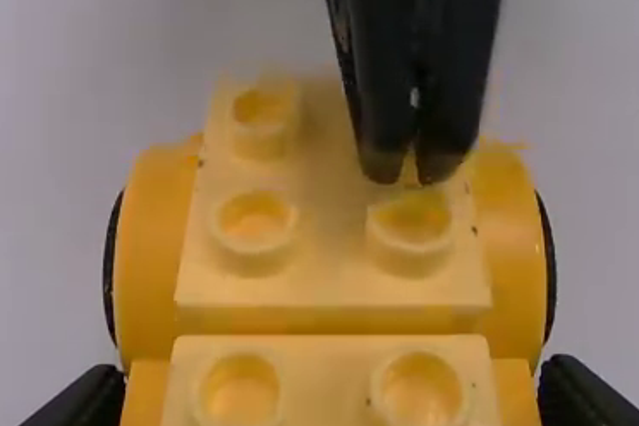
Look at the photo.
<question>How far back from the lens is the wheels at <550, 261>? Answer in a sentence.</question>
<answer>It's 8.8 centimeters away.</answer>
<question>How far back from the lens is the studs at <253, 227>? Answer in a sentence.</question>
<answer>It's 7.6 centimeters away.</answer>
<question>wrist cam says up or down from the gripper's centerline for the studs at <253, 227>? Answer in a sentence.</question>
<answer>The answer is up.</answer>
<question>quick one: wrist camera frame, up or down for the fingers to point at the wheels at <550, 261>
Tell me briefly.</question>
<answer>Up, as the camera sees it.</answer>
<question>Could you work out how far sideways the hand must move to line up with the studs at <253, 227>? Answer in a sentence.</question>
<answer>It's 0.9 centimeters to the left.</answer>
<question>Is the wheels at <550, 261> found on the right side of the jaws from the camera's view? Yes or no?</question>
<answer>yes</answer>
